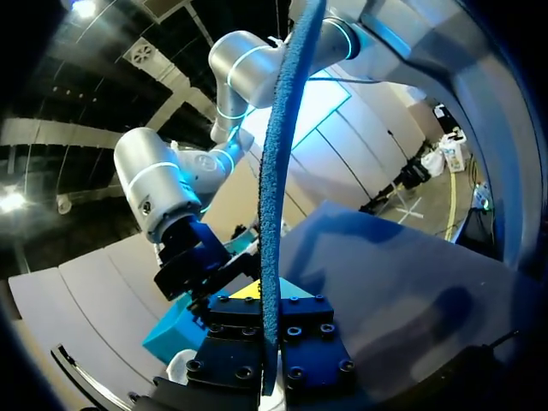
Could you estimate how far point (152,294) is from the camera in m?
1.73 meters
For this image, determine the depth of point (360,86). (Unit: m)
1.80 meters
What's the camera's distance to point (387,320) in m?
0.18 meters
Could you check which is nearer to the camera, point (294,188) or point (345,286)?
point (345,286)
